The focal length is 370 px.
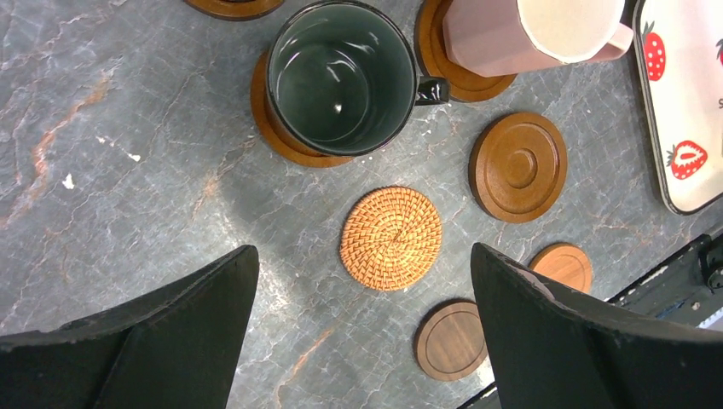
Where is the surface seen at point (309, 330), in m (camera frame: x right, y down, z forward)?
(-0.054, 0.115, 0.338)

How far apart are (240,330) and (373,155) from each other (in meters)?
0.225

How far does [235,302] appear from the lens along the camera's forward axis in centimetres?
12.2

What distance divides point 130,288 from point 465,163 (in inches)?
12.12

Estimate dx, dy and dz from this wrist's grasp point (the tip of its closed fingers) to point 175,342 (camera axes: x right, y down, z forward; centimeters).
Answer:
(-4.2, 1.3, -6.5)

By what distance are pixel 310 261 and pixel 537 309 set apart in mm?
256

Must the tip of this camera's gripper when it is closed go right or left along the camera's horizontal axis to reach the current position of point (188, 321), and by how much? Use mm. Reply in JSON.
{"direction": "left", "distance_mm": 42}

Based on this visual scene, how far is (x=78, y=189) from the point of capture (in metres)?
0.268

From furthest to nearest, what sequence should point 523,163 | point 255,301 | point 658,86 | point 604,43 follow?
1. point 658,86
2. point 523,163
3. point 255,301
4. point 604,43

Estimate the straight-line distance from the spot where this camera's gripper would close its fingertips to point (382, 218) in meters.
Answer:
0.186

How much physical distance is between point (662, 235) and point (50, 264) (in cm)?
62.6

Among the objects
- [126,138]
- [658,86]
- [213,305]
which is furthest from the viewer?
[658,86]

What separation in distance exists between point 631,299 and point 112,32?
59.3 centimetres

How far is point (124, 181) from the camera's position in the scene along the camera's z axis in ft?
0.905

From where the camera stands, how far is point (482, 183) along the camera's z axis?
1.150 feet

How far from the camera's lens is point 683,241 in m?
0.463

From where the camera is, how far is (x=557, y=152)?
37.2 cm

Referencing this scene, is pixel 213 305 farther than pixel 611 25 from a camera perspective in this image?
No

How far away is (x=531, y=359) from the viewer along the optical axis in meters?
0.094

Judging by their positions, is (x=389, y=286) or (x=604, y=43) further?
(x=389, y=286)

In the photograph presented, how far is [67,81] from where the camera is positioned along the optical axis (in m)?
0.255

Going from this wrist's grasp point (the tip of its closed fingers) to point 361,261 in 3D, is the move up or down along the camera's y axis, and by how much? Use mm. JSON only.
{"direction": "down", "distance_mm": 32}

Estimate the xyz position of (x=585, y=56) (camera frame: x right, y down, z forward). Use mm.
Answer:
(137, -94, 230)

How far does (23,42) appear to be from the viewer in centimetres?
24.5

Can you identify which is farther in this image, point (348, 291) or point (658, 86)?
point (658, 86)

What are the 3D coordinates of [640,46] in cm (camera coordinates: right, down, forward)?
(28.1, -16.4, 37.5)

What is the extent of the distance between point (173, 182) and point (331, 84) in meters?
0.146
